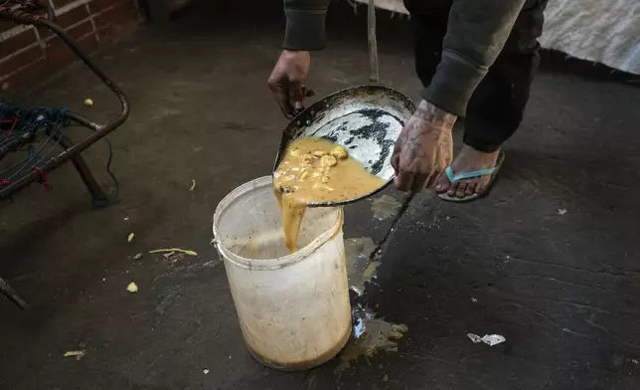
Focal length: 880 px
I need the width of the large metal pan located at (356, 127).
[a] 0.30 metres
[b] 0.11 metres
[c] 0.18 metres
a
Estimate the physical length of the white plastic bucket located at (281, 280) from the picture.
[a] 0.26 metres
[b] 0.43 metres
b
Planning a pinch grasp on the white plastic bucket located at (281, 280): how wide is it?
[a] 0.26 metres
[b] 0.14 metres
a
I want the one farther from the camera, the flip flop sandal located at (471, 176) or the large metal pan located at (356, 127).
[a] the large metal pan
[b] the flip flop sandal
b
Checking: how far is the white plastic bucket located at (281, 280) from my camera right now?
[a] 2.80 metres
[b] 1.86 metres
b
